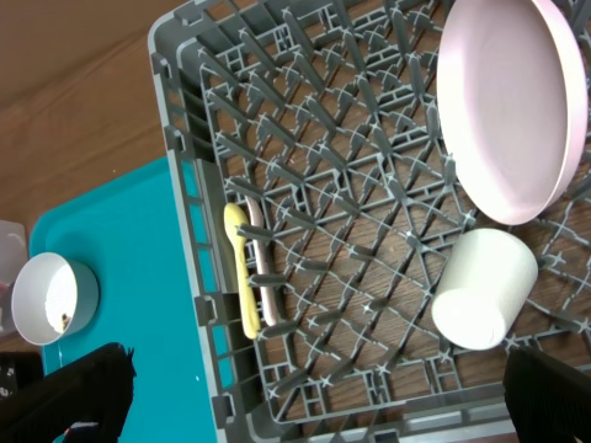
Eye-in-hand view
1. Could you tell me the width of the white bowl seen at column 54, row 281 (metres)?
0.113 m
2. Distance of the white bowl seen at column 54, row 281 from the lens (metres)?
0.569 m
